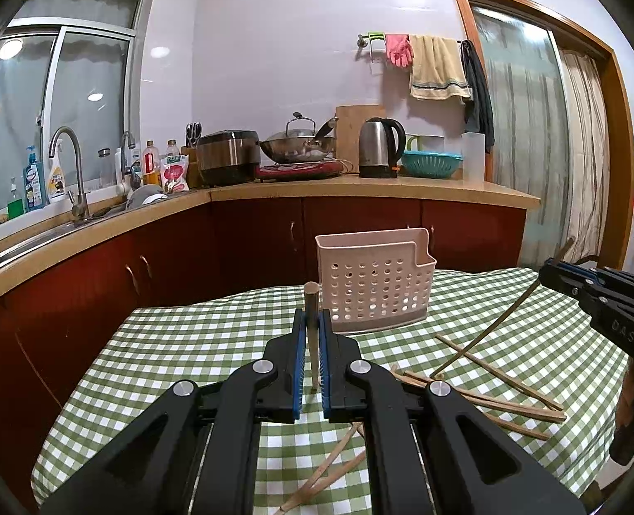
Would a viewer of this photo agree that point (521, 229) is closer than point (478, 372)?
No

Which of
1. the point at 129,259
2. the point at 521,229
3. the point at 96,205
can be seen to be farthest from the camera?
the point at 96,205

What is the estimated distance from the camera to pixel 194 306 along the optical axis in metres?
0.461

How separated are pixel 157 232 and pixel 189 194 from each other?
0.814 ft

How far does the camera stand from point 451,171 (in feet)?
2.877

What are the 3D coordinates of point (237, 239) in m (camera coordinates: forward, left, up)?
(0.879, 0.285, 0.064)

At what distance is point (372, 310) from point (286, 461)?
243mm

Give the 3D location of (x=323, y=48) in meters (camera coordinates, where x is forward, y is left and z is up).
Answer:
(0.998, -0.041, 1.087)

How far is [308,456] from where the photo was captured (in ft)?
0.635

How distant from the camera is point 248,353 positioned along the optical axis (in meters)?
0.344

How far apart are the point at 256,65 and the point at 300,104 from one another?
38.9 centimetres

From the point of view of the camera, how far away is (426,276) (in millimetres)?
367

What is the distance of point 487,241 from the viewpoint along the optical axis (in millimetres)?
653

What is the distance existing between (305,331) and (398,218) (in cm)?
66.5

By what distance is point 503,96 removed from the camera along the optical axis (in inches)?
38.98

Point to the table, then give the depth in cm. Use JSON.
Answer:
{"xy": [197, 351], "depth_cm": 34.0}

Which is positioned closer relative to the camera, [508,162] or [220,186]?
[220,186]

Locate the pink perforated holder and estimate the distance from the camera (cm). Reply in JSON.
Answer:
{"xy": [375, 285], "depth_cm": 35.3}

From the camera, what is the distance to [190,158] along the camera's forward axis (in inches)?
40.58
